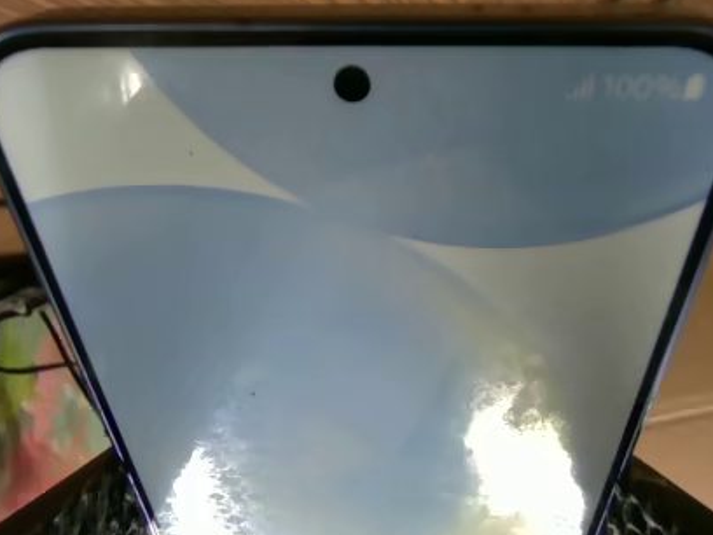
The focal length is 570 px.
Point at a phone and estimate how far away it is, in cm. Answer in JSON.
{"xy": [367, 215], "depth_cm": 6.4}
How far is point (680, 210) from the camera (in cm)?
6.2
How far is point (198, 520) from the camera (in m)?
0.093
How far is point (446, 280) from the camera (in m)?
0.068
